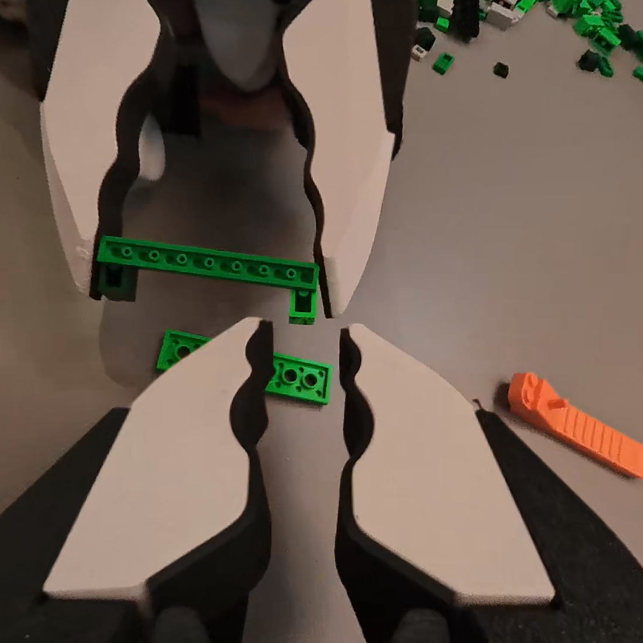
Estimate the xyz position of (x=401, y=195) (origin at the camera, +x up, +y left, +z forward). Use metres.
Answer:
(0.061, -0.039, 0.247)

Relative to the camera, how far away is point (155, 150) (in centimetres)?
17.9

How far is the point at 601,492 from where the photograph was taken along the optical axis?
202 mm

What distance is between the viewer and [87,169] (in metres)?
0.139

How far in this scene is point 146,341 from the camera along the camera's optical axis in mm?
175

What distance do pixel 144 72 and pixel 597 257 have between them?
0.240 m

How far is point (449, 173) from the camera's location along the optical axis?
264 millimetres

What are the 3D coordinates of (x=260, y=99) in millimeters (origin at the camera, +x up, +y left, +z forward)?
(87, 26, 198)

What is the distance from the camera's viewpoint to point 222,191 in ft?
0.711

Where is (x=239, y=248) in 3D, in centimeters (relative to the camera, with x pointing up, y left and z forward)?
(3.0, 3.6, 20.5)

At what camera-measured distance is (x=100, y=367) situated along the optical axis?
0.545ft

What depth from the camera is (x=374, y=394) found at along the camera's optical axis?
98 mm

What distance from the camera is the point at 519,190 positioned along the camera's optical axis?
275 millimetres
